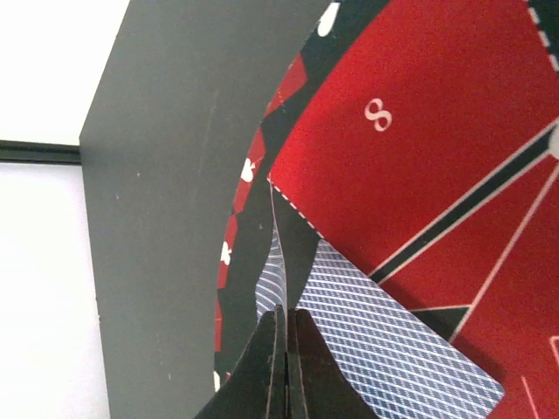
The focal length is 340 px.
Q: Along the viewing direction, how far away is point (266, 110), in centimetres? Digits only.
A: 19.0
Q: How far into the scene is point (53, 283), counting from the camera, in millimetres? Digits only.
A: 564
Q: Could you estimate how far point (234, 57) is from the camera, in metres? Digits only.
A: 0.216
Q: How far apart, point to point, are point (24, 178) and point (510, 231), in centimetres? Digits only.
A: 70.1
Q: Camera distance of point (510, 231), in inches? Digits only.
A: 4.0
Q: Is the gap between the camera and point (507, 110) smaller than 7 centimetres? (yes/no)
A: no
